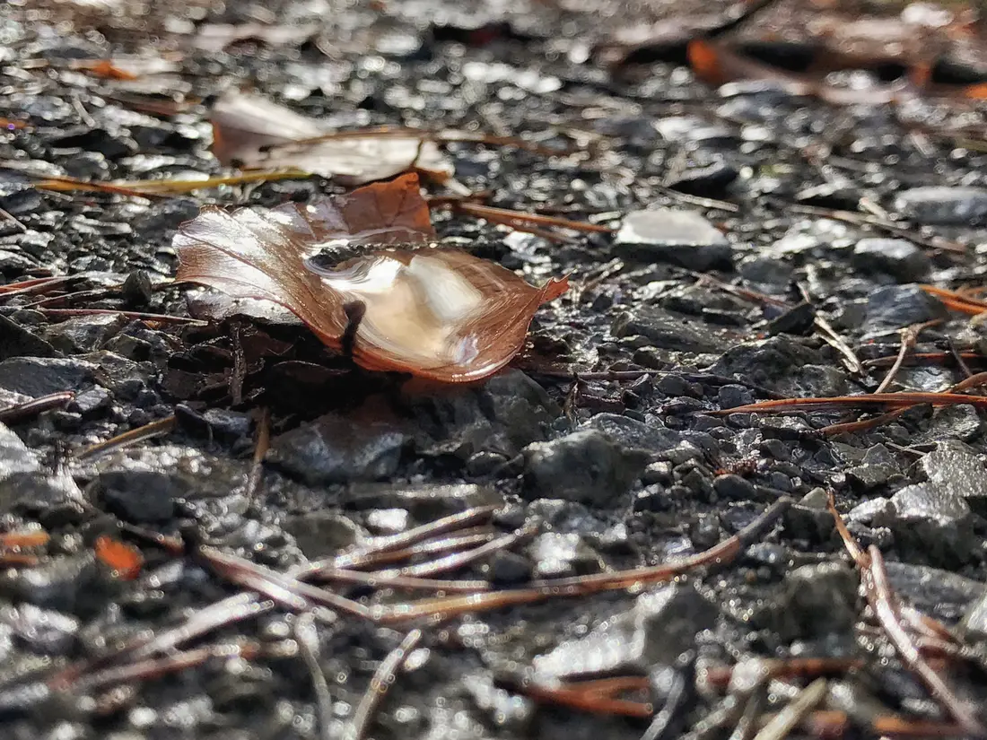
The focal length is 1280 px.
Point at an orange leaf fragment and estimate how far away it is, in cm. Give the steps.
Position in the image: (372, 284)
Opposite edges: (179, 228), (526, 326)
Apparent span = √((526 - 179)² + (326 - 228)²) = 361 px
Actual span ≈ 4.9 cm
Distance from the camera = focal length · actual span / apparent span = 1280 · 4.9 / 361 = 17.4 cm
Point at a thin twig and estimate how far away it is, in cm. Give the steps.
Position in the image: (258, 454)
Opposite edges: (249, 500), (266, 407)
Apparent span = √((266 - 249)² + (500 - 407)²) = 95 px
Actual span ≈ 1.2 cm
Distance from the camera = focal length · actual span / apparent span = 1280 · 1.2 / 95 = 16.2 cm
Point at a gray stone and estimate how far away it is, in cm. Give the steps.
Position in the image: (634, 637)
Opposite edges: (538, 676), (711, 605)
Apparent span = √((711 - 538)² + (676 - 605)²) = 187 px
Actual span ≈ 2.0 cm
Distance from the camera = focal length · actual span / apparent span = 1280 · 2.0 / 187 = 13.7 cm
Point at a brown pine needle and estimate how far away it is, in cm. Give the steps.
Position in the image: (583, 581)
Opposite edges: (376, 621), (790, 502)
Apparent span = √((790 - 376)² + (621 - 502)²) = 431 px
Actual span ≈ 4.8 cm
Distance from the camera = focal length · actual span / apparent span = 1280 · 4.8 / 431 = 14.3 cm
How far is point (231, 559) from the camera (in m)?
0.14
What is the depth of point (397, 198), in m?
0.21
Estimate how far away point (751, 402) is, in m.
0.18
